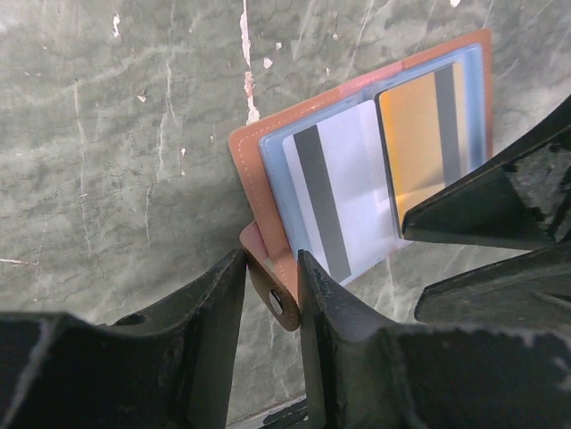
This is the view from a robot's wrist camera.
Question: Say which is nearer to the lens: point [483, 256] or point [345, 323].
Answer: point [345, 323]

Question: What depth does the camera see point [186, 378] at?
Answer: ~2.3 inches

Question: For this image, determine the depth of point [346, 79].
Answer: ~6.6 inches

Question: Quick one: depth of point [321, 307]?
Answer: ~3.4 inches

